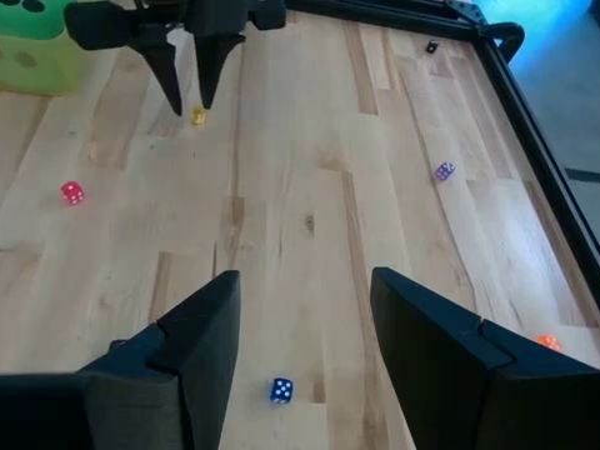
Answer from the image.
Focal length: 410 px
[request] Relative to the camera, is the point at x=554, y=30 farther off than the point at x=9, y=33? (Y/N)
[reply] Y
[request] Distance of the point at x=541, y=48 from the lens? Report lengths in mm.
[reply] 2569 millimeters
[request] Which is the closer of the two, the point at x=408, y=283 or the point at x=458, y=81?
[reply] The point at x=408, y=283
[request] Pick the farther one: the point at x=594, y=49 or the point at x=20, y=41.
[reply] The point at x=594, y=49
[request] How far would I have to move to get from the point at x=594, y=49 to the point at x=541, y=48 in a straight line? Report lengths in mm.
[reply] 436 millimeters
